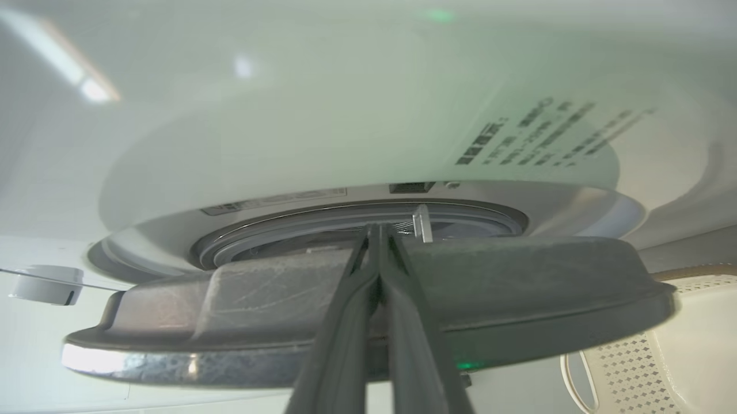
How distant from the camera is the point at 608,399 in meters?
0.386

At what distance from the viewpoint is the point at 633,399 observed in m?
0.379

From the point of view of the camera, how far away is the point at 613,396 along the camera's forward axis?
38.5cm

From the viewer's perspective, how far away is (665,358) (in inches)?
14.63
